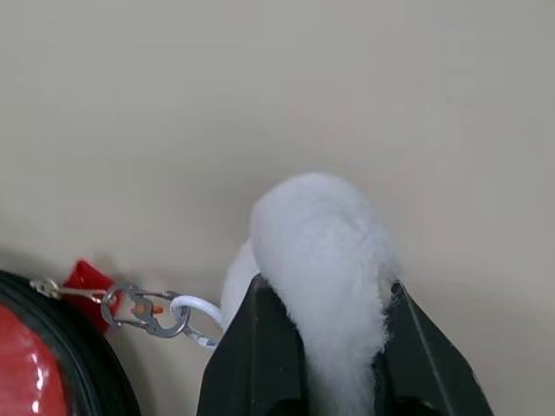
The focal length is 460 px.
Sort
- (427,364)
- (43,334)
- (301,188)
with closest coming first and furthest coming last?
(427,364) < (301,188) < (43,334)

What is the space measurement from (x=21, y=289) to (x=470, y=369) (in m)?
0.16

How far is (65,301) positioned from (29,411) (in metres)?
0.04

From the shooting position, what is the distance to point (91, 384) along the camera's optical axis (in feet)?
0.49

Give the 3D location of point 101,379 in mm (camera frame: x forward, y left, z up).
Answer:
(152, 61, -59)

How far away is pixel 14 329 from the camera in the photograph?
0.16m

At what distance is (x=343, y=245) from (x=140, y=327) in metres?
0.13

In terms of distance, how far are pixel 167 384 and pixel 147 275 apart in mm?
43

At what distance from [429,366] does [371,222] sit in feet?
0.09

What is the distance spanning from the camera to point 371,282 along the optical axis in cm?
6.8

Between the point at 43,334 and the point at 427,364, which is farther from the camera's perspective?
the point at 43,334

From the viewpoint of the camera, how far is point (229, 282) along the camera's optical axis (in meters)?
0.09

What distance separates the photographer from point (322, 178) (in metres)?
0.09

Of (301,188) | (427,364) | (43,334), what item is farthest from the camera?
(43,334)

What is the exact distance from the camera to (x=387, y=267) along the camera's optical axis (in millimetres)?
72

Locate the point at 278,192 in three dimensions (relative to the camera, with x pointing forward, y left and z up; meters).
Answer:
(0.084, 0.000, 0.003)

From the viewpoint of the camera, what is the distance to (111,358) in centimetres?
16.1

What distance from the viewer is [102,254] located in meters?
0.19

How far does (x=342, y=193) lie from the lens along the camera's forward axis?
82 millimetres

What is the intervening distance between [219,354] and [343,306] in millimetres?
19

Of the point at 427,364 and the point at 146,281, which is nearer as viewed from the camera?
the point at 427,364

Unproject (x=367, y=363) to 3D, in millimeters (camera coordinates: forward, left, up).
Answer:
(63, -13, -22)
